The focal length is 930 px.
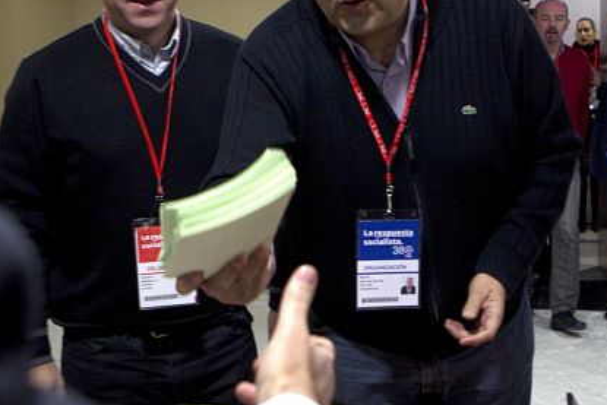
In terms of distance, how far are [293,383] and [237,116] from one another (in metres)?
1.06

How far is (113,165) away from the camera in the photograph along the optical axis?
6.76ft

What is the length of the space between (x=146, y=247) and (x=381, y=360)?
1.89 ft

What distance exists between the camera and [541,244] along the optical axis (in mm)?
1862

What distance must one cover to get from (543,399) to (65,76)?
2785mm

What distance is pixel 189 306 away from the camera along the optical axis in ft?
6.74

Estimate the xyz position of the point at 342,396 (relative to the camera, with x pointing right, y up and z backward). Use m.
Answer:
(0.08, -0.38, -1.80)

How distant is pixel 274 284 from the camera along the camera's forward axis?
6.30 feet

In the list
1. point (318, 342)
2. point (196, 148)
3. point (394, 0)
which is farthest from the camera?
point (196, 148)

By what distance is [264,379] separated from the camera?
0.76m

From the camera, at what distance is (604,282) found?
623cm

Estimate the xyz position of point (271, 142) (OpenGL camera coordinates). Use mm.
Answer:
(-58, 110, -1712)

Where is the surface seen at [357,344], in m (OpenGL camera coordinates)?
(0.11, -0.28, -1.82)

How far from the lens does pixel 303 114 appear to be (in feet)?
5.90

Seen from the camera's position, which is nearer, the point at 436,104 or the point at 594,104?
the point at 436,104

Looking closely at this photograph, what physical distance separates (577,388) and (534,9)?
341 cm

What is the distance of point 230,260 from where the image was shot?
1247mm

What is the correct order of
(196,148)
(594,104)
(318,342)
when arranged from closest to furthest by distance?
(318,342) < (196,148) < (594,104)

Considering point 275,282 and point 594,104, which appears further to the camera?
point 594,104

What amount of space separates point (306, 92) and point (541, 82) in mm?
475

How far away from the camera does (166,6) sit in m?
2.14

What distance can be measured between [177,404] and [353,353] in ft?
1.51
